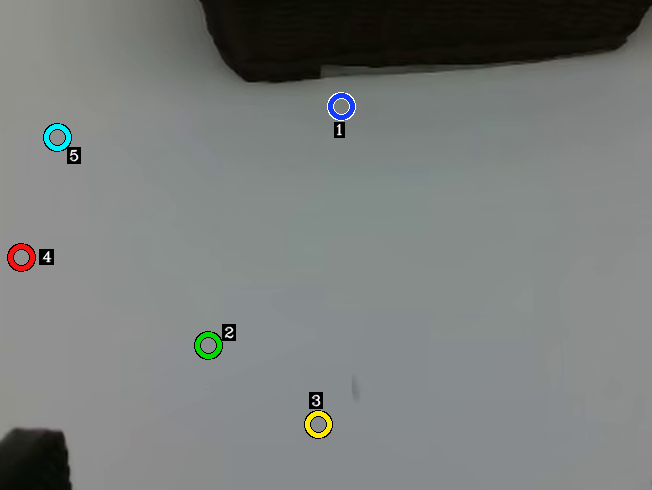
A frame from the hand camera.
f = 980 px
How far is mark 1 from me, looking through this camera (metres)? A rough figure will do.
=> 0.54m
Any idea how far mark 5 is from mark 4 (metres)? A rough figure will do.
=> 0.08m
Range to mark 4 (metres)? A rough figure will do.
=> 0.47m
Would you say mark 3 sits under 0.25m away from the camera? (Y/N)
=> N
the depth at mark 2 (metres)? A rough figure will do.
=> 0.44m
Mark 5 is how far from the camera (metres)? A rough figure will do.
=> 0.52m
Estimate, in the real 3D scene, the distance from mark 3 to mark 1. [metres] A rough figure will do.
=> 0.19m
